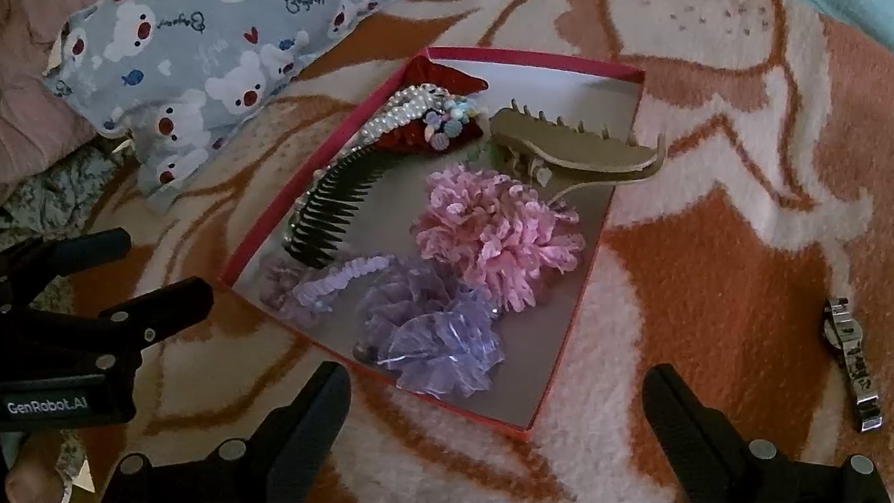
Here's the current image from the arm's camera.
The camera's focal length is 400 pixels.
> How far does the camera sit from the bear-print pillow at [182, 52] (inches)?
From the viewpoint of this photo, the bear-print pillow at [182, 52] is 11.0 inches away.
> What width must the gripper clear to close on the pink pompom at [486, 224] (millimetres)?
In reality, the pink pompom at [486, 224] is 78 millimetres wide.
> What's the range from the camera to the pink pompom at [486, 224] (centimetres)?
From where the picture was taken, the pink pompom at [486, 224] is about 19.6 centimetres away.
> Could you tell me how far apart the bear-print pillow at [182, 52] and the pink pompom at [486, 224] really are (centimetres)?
distance from the bear-print pillow at [182, 52] to the pink pompom at [486, 224] is roughly 37.2 centimetres
